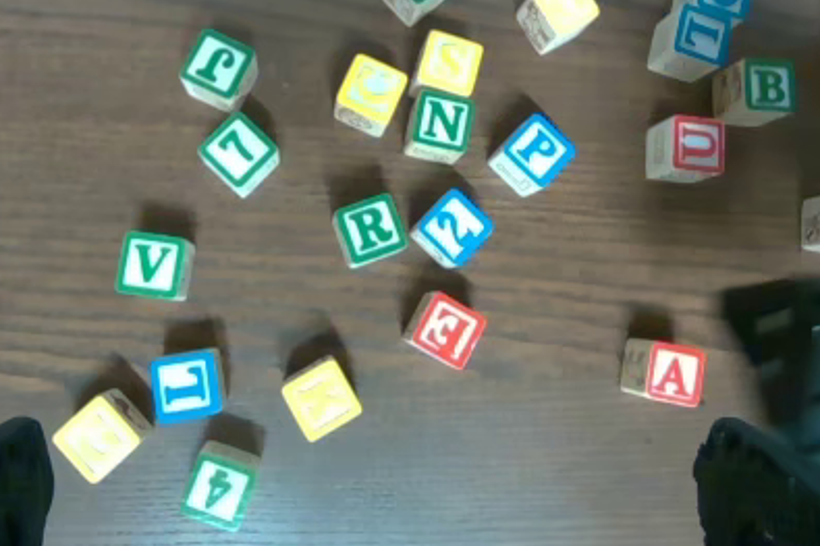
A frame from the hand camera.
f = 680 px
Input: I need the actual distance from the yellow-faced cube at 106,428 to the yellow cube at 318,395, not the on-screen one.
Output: 0.101 m
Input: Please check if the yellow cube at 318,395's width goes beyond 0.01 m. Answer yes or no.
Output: Yes
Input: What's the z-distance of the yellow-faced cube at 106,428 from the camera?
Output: 0.318 m
